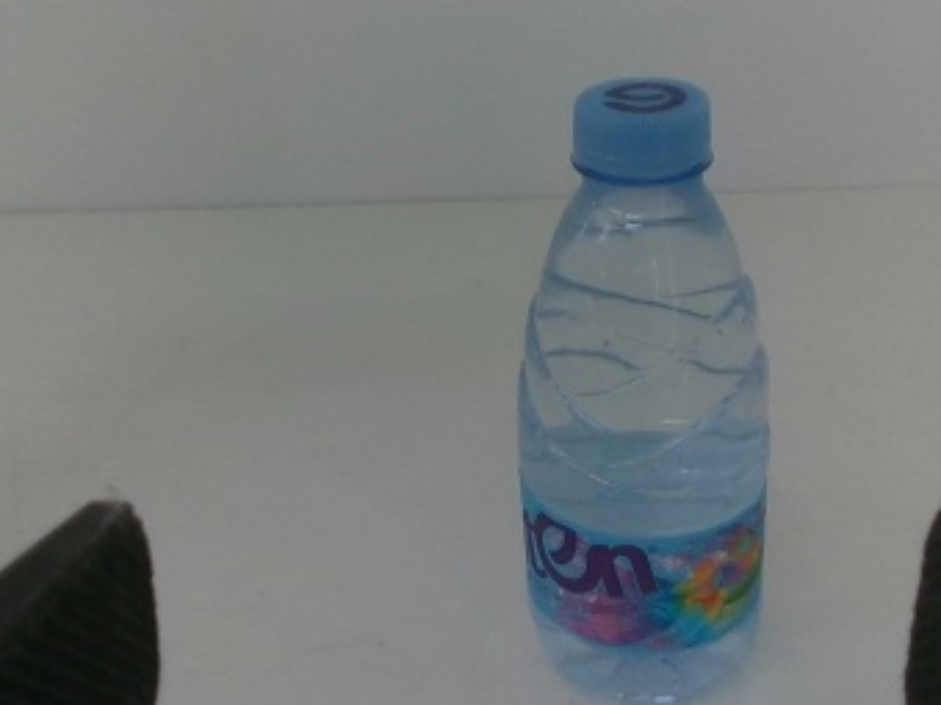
I'm about to grab the bottle seen at (643, 385). How wide is it? Probably around 6.1 cm.
Whats the length of the bottle seen at (643, 385) Around 16.2 cm long.
What's the camera depth reading for the bottle seen at (643, 385)? 29.7 cm from the camera.
